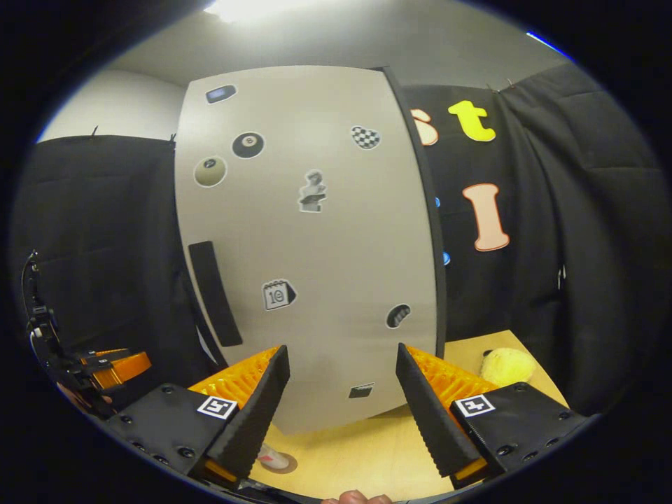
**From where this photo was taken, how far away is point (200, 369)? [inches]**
The camera is 27.6 inches from point (200, 369).

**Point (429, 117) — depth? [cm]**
Around 76.2 centimetres.

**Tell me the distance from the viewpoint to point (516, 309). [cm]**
It's roughly 73.0 centimetres from the lens.

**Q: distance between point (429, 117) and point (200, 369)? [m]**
1.596 metres

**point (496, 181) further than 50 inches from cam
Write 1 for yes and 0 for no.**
0

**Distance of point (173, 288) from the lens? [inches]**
About 27.0 inches from the camera.

